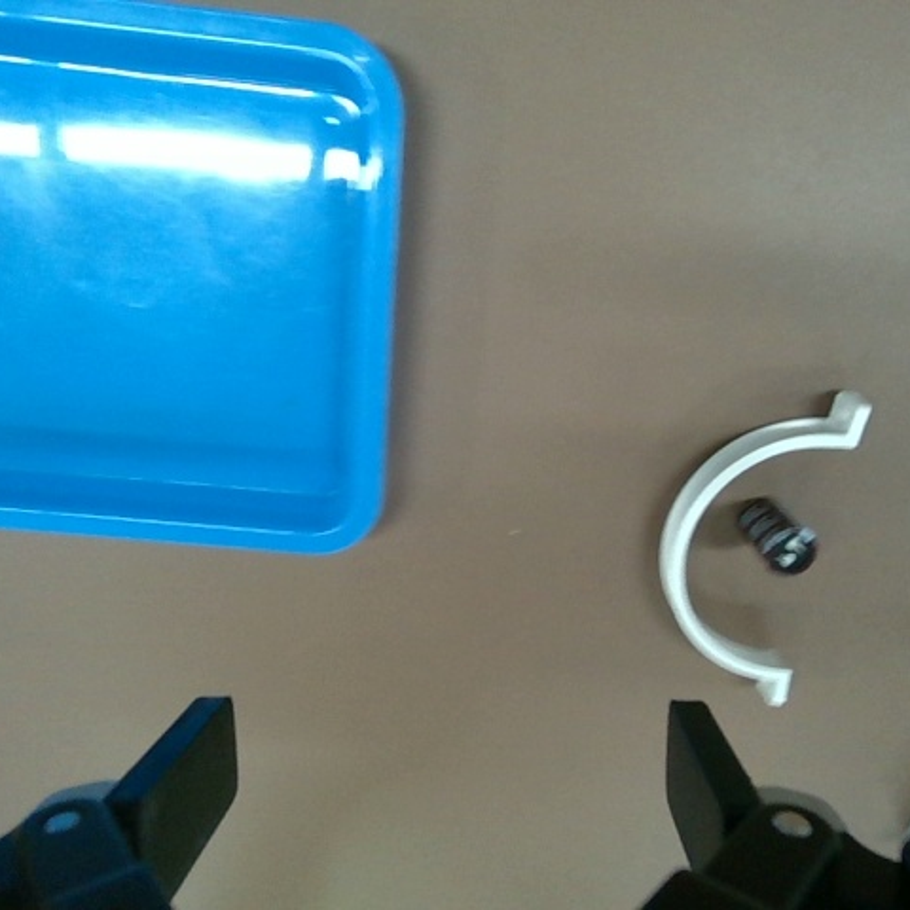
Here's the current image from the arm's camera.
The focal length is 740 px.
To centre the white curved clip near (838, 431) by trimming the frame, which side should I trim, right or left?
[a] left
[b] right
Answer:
a
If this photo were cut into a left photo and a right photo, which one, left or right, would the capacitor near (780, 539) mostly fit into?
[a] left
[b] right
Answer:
b
